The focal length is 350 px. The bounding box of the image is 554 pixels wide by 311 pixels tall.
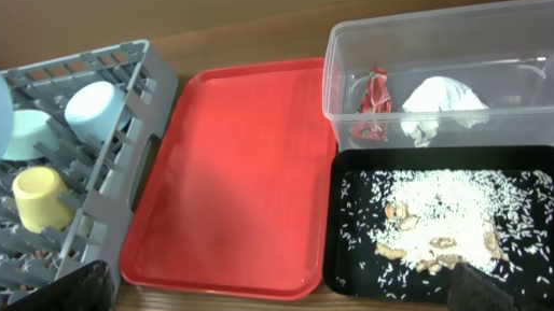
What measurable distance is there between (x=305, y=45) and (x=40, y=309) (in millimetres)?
656

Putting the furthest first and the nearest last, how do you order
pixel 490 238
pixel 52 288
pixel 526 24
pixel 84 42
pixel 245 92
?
pixel 84 42 → pixel 245 92 → pixel 526 24 → pixel 490 238 → pixel 52 288

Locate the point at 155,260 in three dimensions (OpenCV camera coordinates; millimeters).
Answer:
(-172, 150, 499)

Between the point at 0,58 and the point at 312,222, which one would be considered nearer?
the point at 312,222

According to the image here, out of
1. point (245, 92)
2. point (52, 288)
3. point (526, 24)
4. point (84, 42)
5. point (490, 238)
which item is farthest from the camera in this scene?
point (84, 42)

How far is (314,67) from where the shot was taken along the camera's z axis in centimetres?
62.2

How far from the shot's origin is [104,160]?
49.9 centimetres

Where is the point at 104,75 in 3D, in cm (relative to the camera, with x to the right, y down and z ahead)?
(-35.5, -16.4, 71.7)

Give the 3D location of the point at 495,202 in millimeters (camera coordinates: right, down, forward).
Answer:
(260, 57, 413)

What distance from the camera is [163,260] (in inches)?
19.51

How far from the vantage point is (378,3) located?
678mm

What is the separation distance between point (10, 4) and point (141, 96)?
0.507 metres

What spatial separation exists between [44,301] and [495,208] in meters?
0.457

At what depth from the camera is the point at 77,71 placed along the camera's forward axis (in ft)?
2.337

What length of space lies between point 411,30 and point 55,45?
0.868 metres

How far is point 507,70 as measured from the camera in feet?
1.661

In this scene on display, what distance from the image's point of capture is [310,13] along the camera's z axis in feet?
2.369

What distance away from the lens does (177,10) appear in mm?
776

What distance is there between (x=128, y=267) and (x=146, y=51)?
1.210ft

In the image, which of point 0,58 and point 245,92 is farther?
point 0,58

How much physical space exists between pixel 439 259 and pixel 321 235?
0.457 feet

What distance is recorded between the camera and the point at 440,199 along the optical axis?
433 mm
